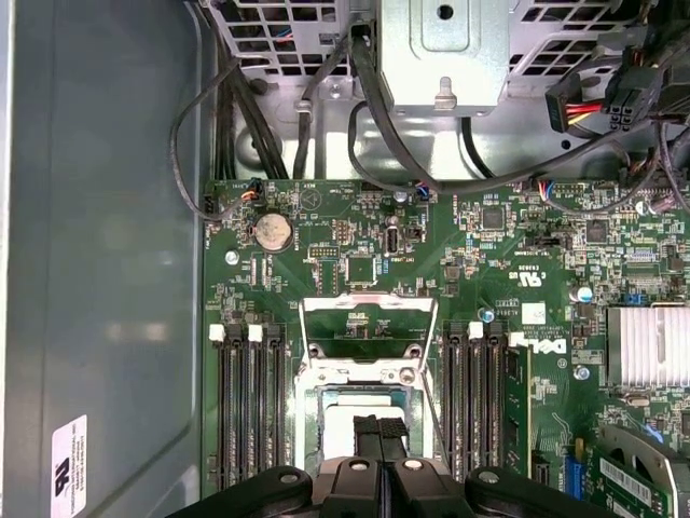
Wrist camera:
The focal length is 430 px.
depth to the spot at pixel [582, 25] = 19.7 centimeters
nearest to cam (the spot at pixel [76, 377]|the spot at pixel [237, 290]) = the spot at pixel [76, 377]
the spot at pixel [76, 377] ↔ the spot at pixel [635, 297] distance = 26.0 centimeters
